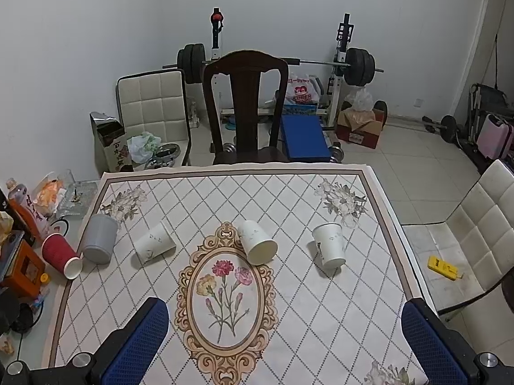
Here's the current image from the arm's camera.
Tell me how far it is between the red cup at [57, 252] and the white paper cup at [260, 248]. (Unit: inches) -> Roughly 20.3 inches.
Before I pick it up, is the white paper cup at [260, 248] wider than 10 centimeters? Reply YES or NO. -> NO
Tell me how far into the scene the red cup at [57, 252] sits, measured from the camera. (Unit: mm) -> It's about 515 millimeters away.
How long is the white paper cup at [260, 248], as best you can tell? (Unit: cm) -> 10.3 centimeters, roughly.
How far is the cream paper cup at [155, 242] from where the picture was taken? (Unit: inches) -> Roughly 23.1 inches from the viewpoint.
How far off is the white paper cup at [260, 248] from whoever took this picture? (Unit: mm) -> It's about 601 millimeters away.
